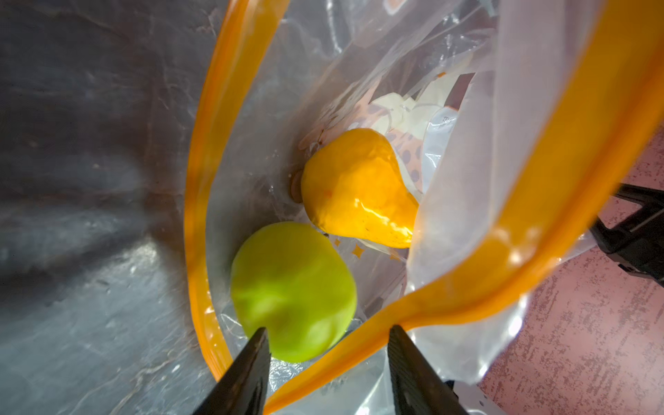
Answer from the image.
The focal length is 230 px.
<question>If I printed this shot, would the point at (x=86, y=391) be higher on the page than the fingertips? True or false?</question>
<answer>false</answer>
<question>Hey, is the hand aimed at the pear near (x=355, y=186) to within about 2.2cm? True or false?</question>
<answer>false</answer>
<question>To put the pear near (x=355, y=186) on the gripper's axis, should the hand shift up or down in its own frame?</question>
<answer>up</answer>
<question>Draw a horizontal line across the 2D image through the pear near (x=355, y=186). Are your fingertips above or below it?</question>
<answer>below</answer>
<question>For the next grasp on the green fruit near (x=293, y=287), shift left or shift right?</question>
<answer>left</answer>
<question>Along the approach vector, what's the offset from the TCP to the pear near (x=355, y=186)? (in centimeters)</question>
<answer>7.3cm</answer>
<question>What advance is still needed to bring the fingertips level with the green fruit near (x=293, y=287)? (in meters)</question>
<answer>0.029m</answer>
